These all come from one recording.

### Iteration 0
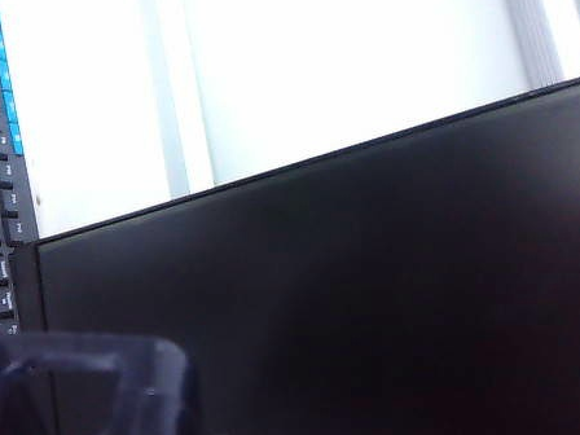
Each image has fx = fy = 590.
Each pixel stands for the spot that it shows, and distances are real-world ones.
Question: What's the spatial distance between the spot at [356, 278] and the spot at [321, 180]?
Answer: Best guess: 1.6 inches.

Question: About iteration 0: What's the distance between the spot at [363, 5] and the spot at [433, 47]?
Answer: roughly 2.4 inches

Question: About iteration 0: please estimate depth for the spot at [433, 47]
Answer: I'd say 16.5 inches.


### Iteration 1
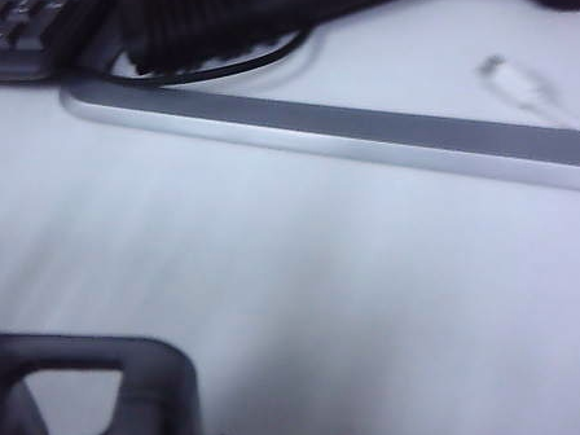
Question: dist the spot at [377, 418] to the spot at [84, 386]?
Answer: Just about 3.7 inches.

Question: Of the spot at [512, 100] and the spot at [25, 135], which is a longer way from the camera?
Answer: The spot at [25, 135] is further away.

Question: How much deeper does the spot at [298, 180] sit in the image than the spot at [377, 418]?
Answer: 2.4 inches farther.


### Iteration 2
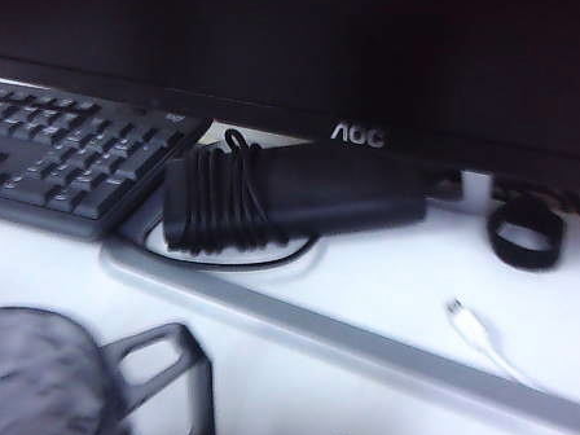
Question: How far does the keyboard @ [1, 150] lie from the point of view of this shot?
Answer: Somewhere near 15.4 inches.

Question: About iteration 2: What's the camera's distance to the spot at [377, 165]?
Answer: About 13.3 inches.

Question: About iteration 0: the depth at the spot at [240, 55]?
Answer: It's roughly 18.1 inches from the lens.

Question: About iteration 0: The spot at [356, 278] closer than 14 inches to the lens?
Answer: Yes.

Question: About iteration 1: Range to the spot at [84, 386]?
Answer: I'd say 7.4 inches.

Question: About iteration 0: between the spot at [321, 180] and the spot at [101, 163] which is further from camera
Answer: The spot at [101, 163], it's more distant.

